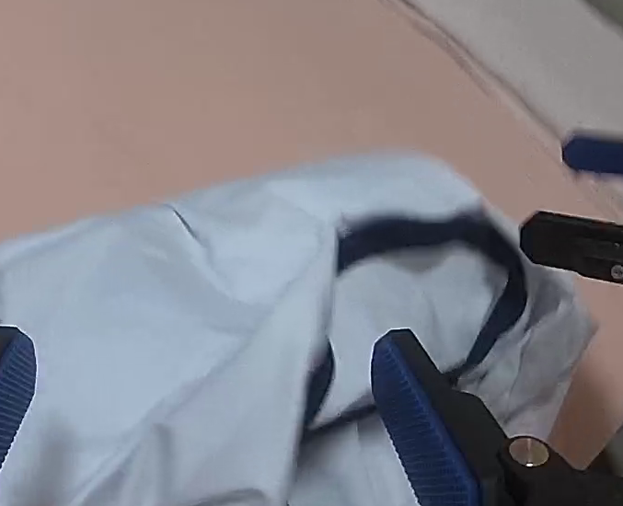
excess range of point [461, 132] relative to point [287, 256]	0.269 m
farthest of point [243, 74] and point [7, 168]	point [243, 74]
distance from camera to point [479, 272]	0.224 m
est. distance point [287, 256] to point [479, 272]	0.079 m
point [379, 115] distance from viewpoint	0.449 m
